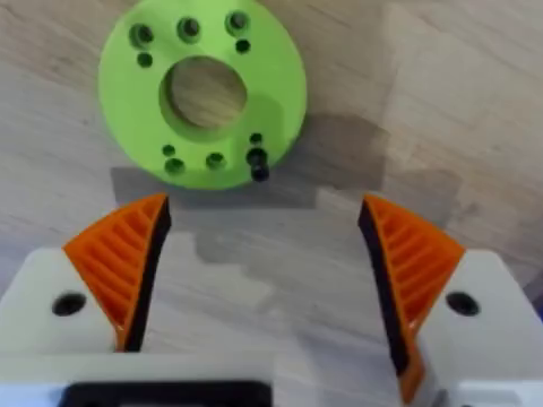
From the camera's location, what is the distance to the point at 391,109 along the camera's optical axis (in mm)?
205

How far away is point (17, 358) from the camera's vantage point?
0.114 meters

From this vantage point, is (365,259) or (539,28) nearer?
(539,28)

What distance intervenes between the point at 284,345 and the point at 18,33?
0.770ft

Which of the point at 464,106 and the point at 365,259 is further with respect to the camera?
the point at 365,259

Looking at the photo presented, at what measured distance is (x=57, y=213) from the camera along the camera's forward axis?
0.730 ft

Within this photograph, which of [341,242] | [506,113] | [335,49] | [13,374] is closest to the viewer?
[13,374]

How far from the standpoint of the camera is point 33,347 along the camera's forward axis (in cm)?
11.8

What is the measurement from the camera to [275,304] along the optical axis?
26.4cm

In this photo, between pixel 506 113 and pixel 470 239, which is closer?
pixel 506 113

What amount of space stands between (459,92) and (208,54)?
0.399 ft

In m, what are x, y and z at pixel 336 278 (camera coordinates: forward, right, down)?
(0.256, 0.040, 0.046)

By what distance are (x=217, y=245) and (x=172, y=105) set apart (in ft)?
0.282

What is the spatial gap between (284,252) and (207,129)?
8.7 cm

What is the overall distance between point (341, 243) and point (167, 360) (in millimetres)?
150

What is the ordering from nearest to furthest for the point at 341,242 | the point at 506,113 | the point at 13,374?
the point at 13,374
the point at 506,113
the point at 341,242

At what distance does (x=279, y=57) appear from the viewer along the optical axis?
171mm

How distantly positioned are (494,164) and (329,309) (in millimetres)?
128

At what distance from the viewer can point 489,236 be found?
246mm

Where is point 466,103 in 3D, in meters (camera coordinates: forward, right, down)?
(0.205, 0.095, -0.049)

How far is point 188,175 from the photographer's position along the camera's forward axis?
198 millimetres

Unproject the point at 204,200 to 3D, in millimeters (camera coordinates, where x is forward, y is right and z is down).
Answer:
(224, -37, -2)

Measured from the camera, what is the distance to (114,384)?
0.106 metres
